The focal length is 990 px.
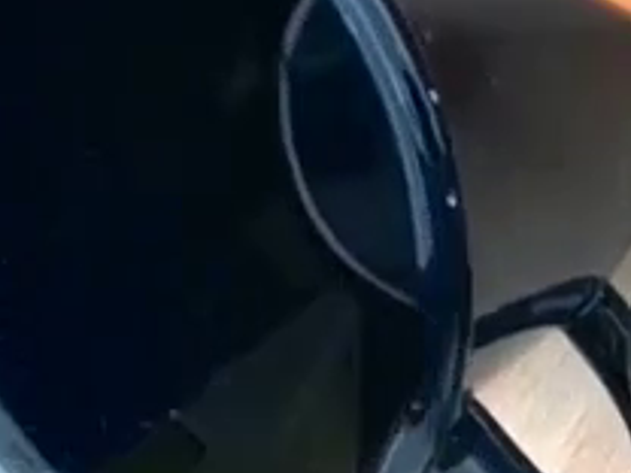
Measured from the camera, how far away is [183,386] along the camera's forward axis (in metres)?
0.173

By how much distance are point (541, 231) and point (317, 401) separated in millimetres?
68

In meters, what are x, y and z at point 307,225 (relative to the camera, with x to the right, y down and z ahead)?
(-0.001, -0.002, 0.189)

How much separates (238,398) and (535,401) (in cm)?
13.2

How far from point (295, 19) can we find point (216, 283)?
0.050 metres

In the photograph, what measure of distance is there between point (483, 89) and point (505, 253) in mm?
23

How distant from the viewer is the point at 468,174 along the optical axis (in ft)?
0.386

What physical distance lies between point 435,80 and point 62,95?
85mm

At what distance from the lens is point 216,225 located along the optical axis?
0.185 m

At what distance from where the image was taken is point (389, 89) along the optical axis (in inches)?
3.98

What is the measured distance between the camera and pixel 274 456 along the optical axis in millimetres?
70

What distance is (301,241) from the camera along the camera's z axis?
188mm

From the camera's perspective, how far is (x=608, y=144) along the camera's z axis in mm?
152

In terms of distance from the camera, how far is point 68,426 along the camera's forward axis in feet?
0.528

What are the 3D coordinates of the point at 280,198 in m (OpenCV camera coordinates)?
(-0.006, -0.007, 0.189)

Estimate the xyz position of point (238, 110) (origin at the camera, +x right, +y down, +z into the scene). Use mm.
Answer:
(-14, -24, 183)

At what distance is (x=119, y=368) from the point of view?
171mm
